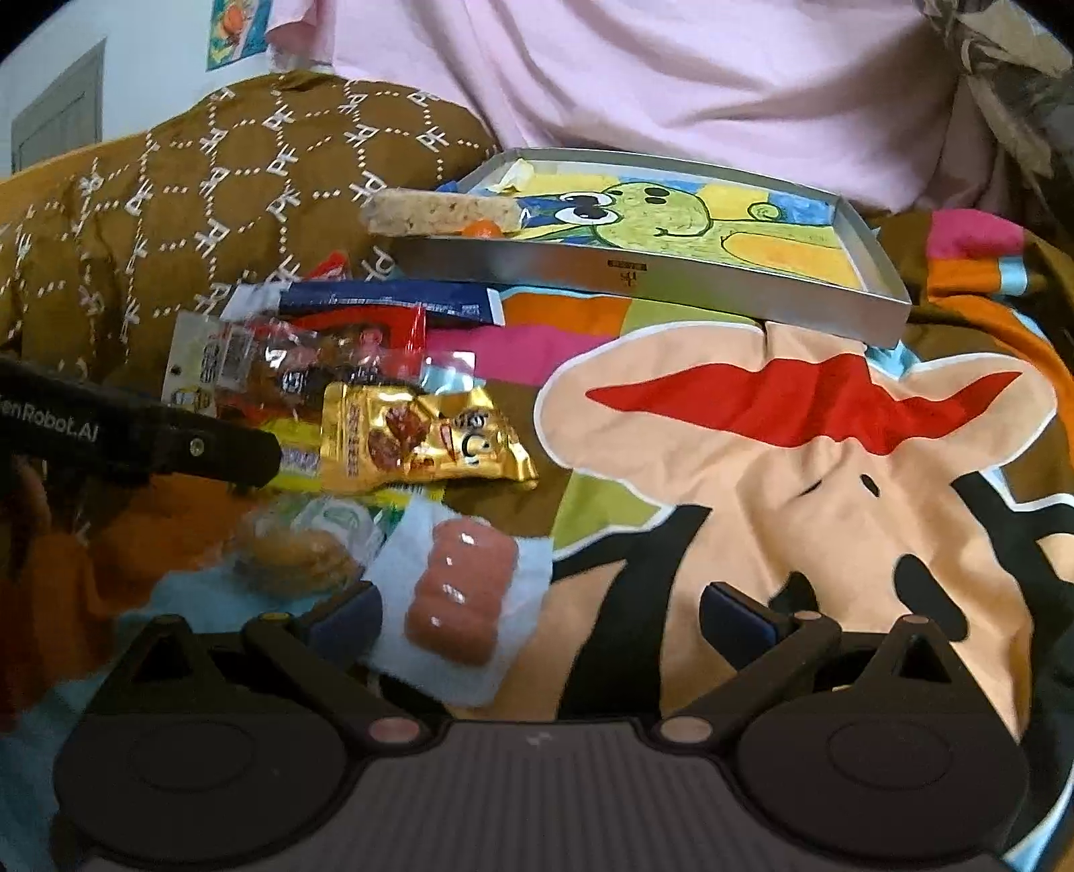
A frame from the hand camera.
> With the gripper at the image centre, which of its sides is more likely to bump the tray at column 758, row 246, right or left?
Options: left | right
right
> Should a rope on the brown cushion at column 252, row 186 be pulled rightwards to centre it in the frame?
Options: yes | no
yes
